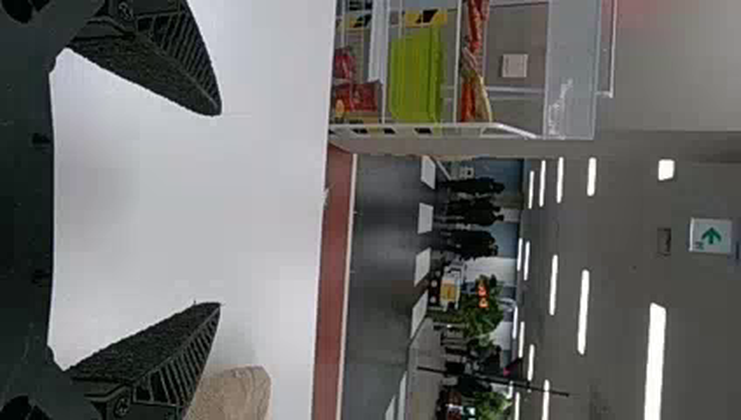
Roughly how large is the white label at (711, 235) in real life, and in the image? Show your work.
True span: about 22.4 cm
Opposite edges: (711, 219), (711, 252)
Apparent span = 252 - 219 = 33 px
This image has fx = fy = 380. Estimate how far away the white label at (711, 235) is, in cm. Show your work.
Depth = focal length * true span / apparent span = 380 * 22.4 / 33 = 257.9 cm
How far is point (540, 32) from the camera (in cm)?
199.0
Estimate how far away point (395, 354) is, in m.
5.342
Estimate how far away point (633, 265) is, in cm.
418.3
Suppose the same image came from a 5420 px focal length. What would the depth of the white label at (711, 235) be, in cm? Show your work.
Depth = focal length * true span / apparent span = 5420 * 22.4 / 33 = 3679.0 cm
